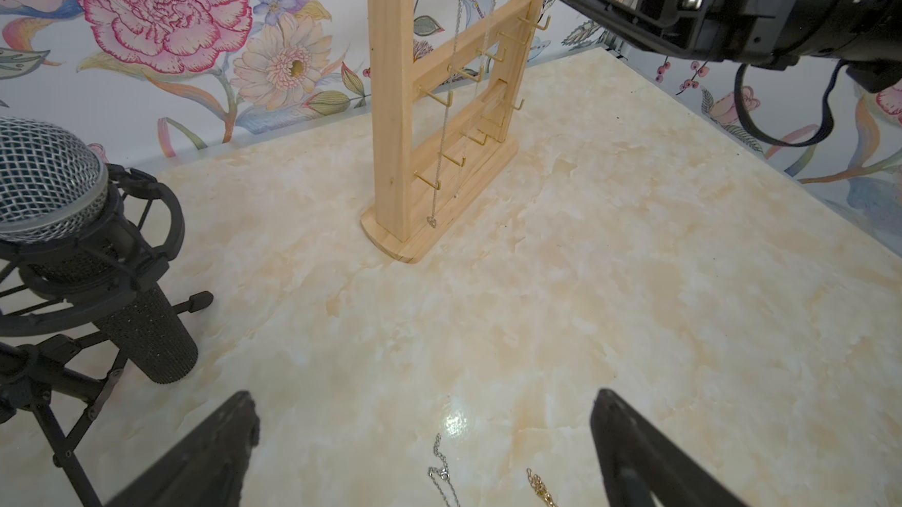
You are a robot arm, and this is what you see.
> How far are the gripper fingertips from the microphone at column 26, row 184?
~0.189 meters
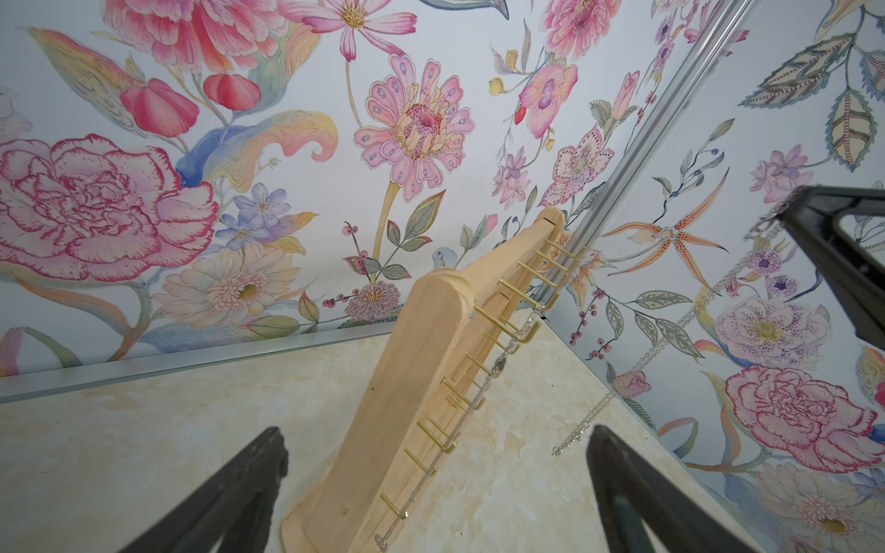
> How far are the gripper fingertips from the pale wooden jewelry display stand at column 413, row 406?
~0.055 meters
